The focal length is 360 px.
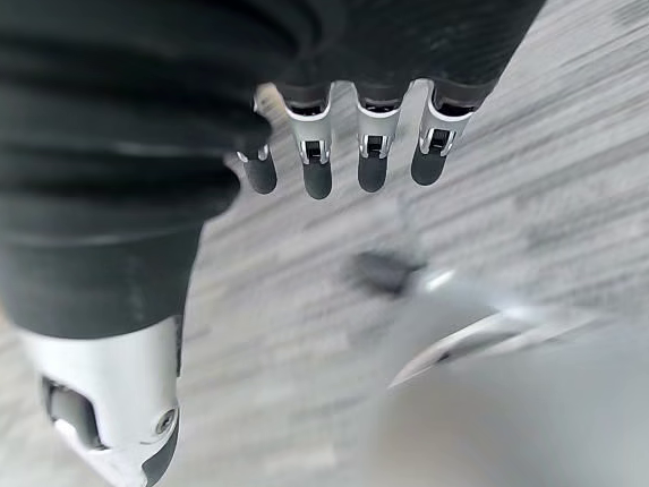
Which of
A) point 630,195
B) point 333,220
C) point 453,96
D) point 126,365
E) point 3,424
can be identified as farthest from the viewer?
point 3,424

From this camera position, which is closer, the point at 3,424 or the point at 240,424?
the point at 240,424

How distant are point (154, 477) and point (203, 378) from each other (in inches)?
29.86

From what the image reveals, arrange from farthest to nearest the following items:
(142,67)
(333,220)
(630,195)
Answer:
(333,220)
(630,195)
(142,67)

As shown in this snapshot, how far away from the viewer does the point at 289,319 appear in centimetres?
70.3

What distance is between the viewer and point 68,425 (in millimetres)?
70

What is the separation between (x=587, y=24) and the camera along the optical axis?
53.9 cm

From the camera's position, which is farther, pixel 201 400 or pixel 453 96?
pixel 201 400

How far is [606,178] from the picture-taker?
51.6cm

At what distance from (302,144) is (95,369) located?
0.126m

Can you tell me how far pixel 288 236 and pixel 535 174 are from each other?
0.423 m

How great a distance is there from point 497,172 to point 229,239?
526 millimetres

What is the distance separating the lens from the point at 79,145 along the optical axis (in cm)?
4.4

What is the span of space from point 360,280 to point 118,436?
1.909 ft

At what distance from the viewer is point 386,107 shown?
146 mm

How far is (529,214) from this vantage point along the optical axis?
55.1 cm

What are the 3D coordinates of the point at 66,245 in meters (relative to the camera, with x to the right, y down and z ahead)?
(-0.036, 0.000, 0.048)

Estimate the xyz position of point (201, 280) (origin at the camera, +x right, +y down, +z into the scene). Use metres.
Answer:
(-0.286, 0.085, 0.807)

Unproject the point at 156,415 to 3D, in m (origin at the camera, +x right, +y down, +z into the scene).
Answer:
(-0.040, 0.041, 0.081)

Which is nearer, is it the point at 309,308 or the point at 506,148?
the point at 506,148

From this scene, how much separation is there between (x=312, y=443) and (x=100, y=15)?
2.468 ft

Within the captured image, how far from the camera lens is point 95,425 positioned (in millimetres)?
72

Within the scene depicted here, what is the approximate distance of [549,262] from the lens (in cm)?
53.7
